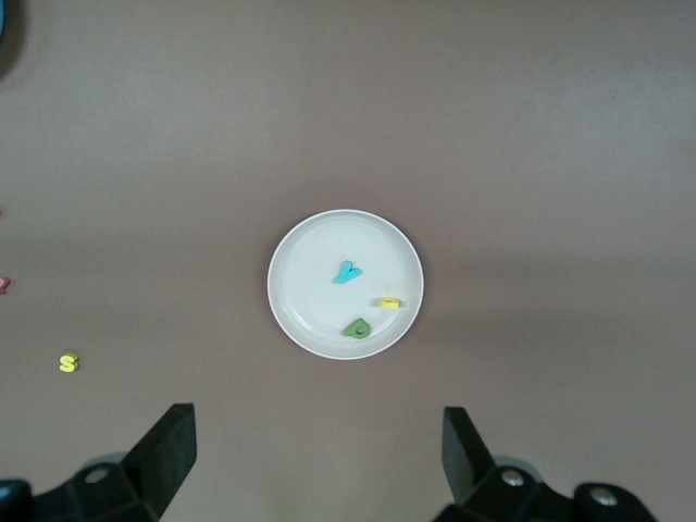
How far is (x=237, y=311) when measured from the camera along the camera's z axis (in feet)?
1.865

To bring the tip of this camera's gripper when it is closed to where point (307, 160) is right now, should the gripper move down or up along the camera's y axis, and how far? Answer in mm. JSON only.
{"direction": "up", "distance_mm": 187}

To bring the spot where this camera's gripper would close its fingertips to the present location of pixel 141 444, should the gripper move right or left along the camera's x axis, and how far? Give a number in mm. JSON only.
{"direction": "left", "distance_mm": 49}

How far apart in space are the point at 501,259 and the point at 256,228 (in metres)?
0.323

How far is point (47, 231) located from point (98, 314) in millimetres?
126

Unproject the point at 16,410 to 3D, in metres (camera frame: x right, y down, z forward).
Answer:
(-0.481, 0.213, 0.601)

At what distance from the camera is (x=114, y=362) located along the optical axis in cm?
58.5

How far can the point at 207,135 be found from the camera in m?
0.517

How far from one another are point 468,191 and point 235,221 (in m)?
0.299

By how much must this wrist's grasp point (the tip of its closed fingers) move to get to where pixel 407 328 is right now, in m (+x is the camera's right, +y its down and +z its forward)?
(0.084, 0.026, 0.385)

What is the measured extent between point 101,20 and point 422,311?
0.530m

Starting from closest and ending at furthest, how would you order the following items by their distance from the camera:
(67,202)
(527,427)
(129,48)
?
(129,48)
(67,202)
(527,427)

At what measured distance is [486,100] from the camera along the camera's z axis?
50.9 cm

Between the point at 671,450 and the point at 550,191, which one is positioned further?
the point at 671,450

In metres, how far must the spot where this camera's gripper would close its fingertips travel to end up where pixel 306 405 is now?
0.462

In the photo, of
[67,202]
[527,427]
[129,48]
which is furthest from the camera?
[527,427]

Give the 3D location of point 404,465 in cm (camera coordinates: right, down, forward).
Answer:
(7.9, 30.2, 62.2)

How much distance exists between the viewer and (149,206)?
0.536m

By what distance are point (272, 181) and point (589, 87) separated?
15.92 inches

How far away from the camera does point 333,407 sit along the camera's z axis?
60.1 centimetres

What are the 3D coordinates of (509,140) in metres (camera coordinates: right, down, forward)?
(0.197, -0.151, 0.519)

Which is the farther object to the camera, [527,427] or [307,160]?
[527,427]

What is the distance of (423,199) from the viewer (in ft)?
1.757

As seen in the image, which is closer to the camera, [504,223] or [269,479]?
[504,223]

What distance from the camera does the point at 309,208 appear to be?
53.7cm

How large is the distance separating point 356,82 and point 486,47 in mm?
160

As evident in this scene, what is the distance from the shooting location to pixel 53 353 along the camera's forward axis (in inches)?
22.93
